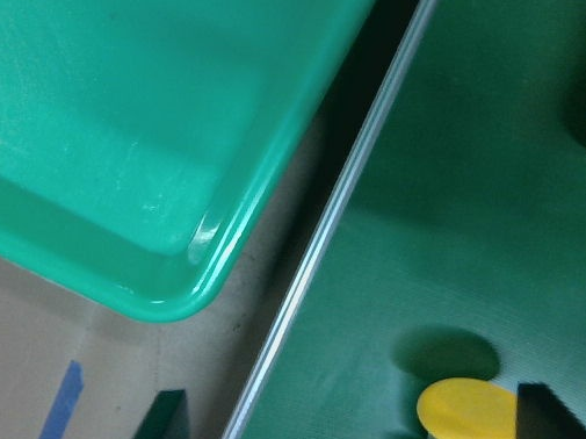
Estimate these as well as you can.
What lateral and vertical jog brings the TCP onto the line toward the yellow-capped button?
Right: 4.5 cm, down: 2.1 cm
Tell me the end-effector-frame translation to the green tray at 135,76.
Left: 8.4 cm, up: 10.3 cm, forward: 7.5 cm
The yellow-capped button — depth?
19.2 cm
